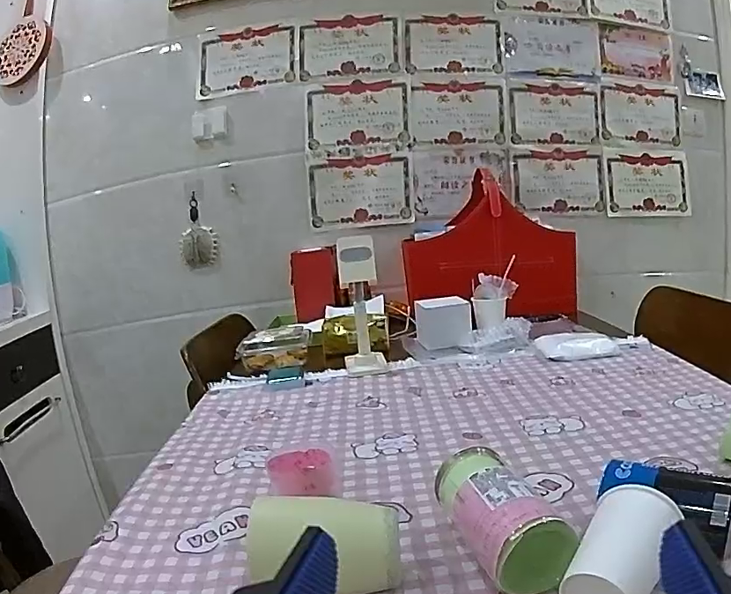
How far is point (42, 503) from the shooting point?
1225 millimetres

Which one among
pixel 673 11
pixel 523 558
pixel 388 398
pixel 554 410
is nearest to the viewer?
pixel 523 558

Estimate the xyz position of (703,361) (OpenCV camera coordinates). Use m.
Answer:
(0.648, 0.110, 0.903)

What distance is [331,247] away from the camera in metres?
1.38

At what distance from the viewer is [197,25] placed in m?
1.37

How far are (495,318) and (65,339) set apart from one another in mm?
1266

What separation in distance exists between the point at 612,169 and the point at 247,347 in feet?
3.60

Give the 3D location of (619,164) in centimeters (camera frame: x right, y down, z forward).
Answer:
(70.3, -40.6, 141.6)

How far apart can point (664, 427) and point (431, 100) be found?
1100mm

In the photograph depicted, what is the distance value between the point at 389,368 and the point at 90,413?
1106 mm

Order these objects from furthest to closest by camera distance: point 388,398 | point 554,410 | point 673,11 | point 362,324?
point 673,11
point 362,324
point 388,398
point 554,410

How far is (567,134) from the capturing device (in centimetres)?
141.0

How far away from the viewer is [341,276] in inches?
37.31

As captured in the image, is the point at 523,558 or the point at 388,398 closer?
the point at 523,558

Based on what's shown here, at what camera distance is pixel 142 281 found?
1.47 metres

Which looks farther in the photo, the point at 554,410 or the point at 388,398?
the point at 388,398

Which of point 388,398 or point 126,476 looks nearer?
point 388,398

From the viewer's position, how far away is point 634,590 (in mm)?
264

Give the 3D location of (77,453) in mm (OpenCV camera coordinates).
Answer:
(-914, 420, 1460)

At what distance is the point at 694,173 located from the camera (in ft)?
4.64

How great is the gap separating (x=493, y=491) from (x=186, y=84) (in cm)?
141.1

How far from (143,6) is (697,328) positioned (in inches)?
66.76

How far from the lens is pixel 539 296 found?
126.1 cm
